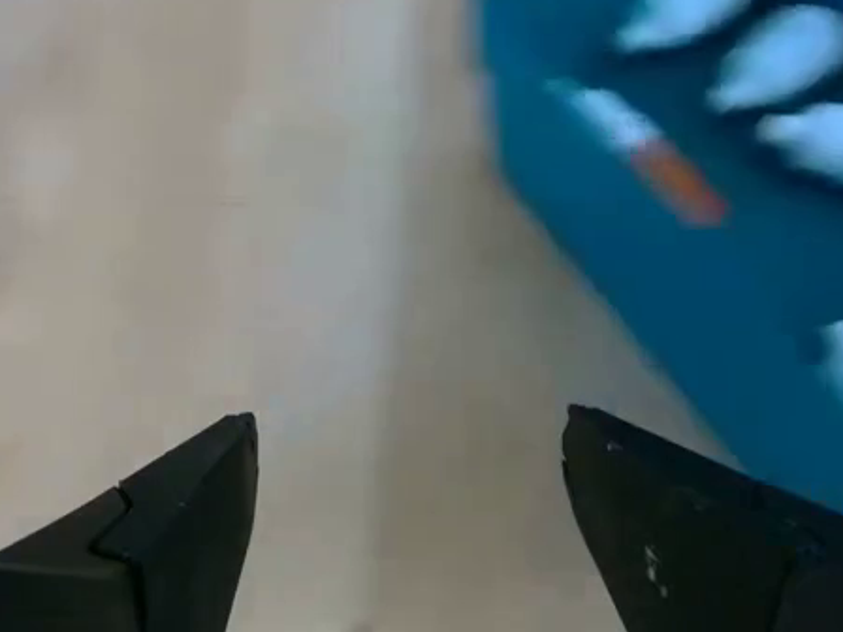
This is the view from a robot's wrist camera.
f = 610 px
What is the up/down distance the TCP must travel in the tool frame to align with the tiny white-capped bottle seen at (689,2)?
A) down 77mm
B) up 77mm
B
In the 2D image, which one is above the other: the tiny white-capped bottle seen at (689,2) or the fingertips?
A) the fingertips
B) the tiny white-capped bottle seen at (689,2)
B
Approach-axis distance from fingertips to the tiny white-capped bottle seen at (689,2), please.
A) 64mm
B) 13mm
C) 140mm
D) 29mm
A
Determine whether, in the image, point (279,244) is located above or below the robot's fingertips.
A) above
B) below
A
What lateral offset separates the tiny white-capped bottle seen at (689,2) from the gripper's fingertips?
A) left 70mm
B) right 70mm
B
